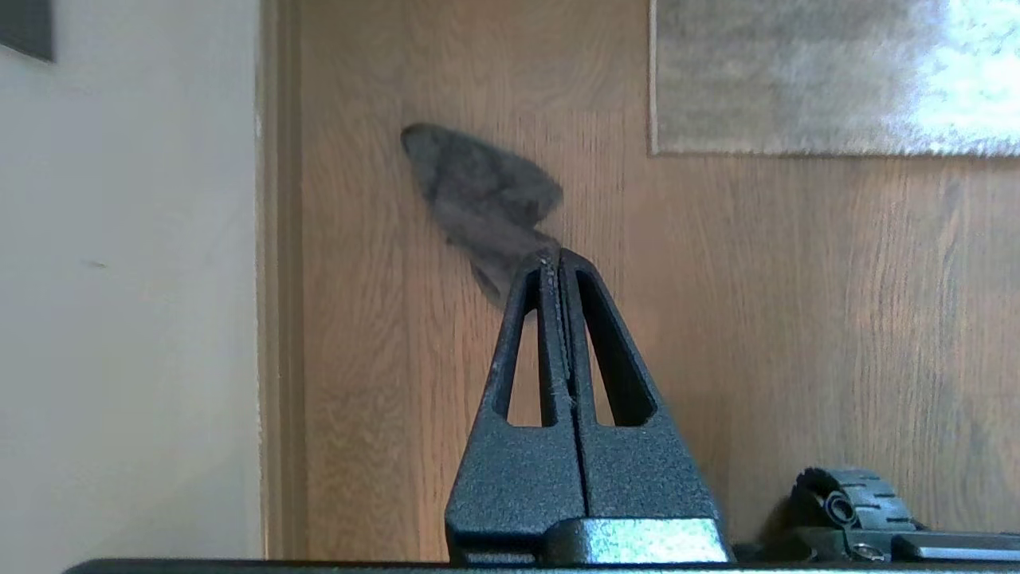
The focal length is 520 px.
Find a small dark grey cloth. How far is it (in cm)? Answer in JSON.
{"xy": [490, 192], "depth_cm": 56.1}
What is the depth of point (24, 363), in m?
0.28
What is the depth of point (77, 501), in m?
0.32
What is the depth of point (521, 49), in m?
0.58
